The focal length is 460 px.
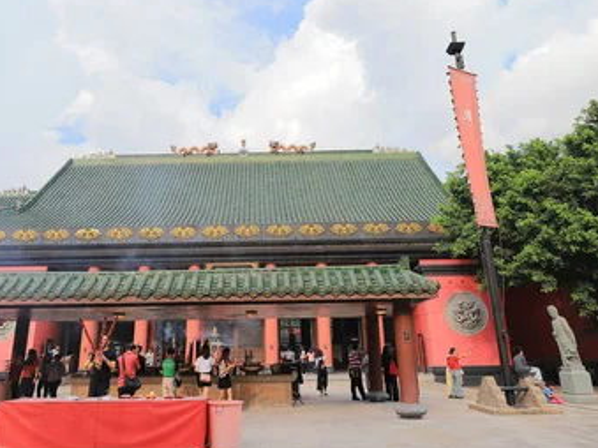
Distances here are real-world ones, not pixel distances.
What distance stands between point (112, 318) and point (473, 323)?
14548mm

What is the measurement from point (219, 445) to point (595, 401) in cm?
1168

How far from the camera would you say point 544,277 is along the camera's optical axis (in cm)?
1672

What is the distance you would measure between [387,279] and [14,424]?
8102mm

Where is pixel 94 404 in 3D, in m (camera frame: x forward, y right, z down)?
(7.59, -3.42, 3.00)

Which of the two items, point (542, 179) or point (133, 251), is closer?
point (542, 179)

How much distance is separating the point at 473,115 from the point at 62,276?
38.7ft

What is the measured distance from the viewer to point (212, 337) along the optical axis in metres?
22.2

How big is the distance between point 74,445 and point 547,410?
10883 millimetres

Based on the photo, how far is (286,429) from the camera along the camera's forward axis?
32.3ft

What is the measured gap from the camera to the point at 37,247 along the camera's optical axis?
20640 mm

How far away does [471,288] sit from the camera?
67.5 feet

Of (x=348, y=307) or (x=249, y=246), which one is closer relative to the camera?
(x=348, y=307)

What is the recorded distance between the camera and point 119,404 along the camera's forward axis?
757cm

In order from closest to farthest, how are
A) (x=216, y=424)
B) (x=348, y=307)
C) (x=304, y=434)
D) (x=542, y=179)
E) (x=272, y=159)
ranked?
(x=216, y=424)
(x=304, y=434)
(x=348, y=307)
(x=542, y=179)
(x=272, y=159)

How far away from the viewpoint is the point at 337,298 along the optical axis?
11159mm

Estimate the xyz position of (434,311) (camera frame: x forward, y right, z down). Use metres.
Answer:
(20.39, 5.71, 3.70)

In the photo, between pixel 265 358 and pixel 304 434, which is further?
pixel 265 358

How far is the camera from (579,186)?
1675 cm

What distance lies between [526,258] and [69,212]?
22226mm

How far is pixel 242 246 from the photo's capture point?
869 inches

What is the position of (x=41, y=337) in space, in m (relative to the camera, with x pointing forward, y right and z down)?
(20.37, -11.72, 5.15)

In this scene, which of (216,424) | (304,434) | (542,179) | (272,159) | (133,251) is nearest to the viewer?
(216,424)
